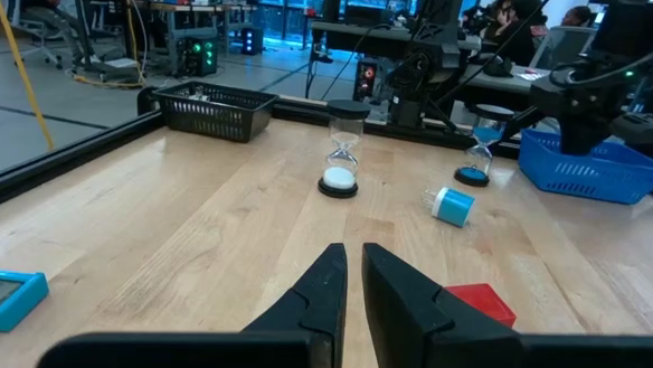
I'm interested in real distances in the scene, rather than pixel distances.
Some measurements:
| dist pixel <115, 166> to pixel <609, 341> | 455 mm. |
| pixel <460, 238> distance from pixel <325, 269> | 303 mm. |
| depth of pixel <115, 166> | 403 mm. |
